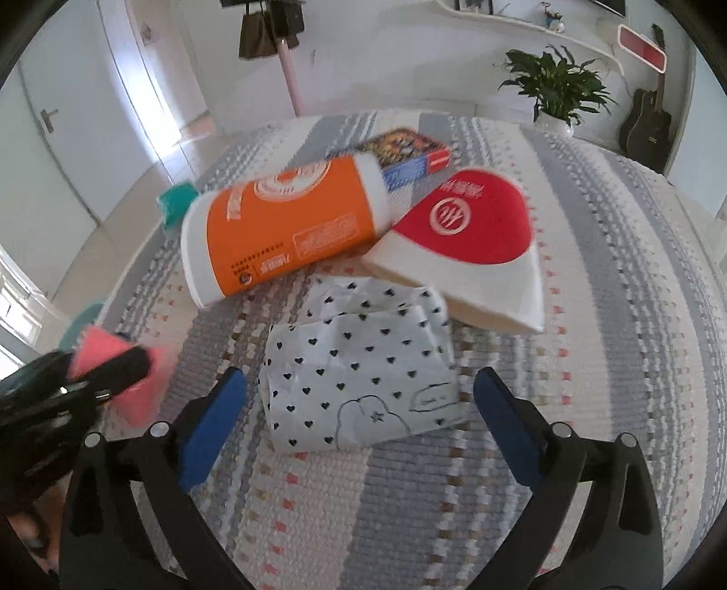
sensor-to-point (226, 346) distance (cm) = 14.2
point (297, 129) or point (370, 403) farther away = point (297, 129)
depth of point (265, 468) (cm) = 10.4
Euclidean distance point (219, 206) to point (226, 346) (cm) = 8.0
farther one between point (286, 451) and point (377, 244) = point (377, 244)
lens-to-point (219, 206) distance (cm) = 13.8
